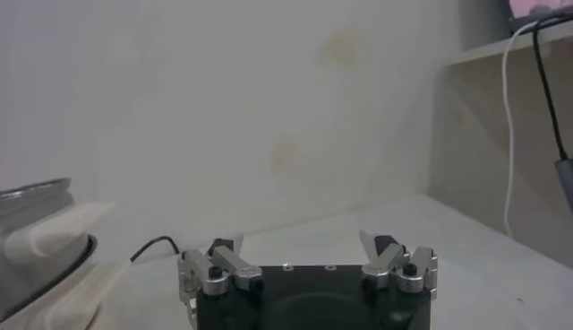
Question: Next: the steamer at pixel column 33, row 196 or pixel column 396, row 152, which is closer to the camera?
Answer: steamer at pixel column 33, row 196

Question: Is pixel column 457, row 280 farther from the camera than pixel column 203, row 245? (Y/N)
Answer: N

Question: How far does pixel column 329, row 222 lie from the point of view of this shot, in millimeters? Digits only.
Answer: 581

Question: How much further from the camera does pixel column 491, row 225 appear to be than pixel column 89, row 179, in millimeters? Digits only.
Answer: 122

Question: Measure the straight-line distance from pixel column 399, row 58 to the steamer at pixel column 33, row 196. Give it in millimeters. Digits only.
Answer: 582

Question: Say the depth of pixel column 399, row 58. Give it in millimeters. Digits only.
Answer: 563

